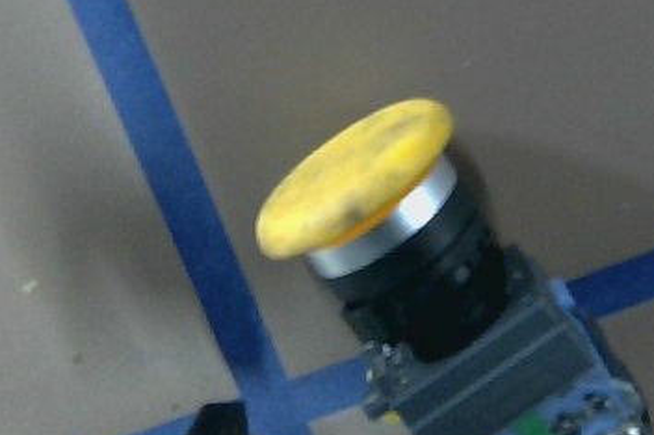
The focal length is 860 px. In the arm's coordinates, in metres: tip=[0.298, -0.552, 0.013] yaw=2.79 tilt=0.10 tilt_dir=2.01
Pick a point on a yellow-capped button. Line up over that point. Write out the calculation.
Yellow-capped button: pixel (346, 186)
Spot straight below the gripper: (515, 410)
Gap right in the image ≈ -0.030 m
Gap up in the image ≈ 0.049 m
Image right, in the arm's axes = (cos(yaw), sin(yaw)) = (cos(2.79), sin(2.79)) = (-0.939, 0.344)
Image up, in the arm's axes = (-sin(yaw), cos(yaw)) = (-0.344, -0.939)
Move = gap right × image right + gap up × image up = -0.030 × (-0.939, 0.344) + 0.049 × (-0.344, -0.939) = (0.011, -0.056) m
Goal = tip + move = (0.298, -0.552) + (0.011, -0.056) = (0.309, -0.608) m
Length of the move = √(0.011² + (-0.056)²) = 0.057 m
Already lined up (within 0.02 m)? 0.057 ≥ 0.02, so no
